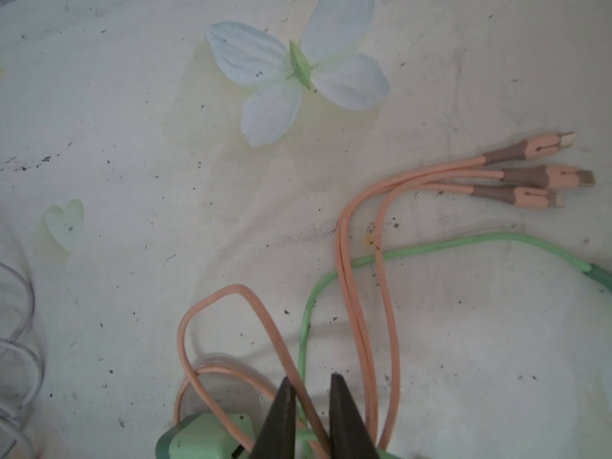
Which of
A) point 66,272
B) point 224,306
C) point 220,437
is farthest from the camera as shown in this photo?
point 66,272

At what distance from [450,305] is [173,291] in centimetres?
16.4

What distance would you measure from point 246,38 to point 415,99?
0.112 metres

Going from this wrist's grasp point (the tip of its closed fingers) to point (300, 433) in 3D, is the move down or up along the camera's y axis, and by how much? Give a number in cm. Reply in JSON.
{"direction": "down", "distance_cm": 5.1}

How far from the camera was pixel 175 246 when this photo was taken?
0.168 meters

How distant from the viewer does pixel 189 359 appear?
159mm

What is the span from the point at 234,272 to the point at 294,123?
92 mm

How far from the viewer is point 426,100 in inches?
5.61

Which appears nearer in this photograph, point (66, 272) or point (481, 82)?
point (481, 82)

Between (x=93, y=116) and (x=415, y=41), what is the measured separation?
218 millimetres

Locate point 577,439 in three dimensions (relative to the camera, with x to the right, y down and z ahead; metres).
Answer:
(0.129, 0.093, 0.114)

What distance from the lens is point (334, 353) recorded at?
14.1 centimetres

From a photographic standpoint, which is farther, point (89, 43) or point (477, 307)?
point (89, 43)

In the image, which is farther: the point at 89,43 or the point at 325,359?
the point at 89,43

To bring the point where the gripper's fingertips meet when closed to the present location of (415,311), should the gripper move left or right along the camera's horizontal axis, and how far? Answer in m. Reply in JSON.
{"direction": "right", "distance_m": 0.055}

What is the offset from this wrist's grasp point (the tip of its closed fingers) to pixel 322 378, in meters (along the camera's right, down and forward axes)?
(0.006, 0.024, 0.048)

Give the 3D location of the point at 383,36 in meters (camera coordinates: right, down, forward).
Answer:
(0.045, -0.103, 0.151)

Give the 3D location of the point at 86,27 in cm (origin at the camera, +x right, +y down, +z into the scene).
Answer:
(-16.0, -13.7, 19.7)

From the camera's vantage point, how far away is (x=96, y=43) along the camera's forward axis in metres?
0.194

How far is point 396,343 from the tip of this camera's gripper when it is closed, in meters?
0.062

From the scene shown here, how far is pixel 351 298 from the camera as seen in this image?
0.139m

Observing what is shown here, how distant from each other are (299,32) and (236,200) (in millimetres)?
103

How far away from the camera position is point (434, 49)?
144mm

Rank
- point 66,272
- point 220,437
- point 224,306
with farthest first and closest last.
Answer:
point 66,272
point 224,306
point 220,437

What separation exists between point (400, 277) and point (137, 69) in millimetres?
216

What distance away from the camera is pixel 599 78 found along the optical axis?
0.414ft

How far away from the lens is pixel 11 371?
0.613ft
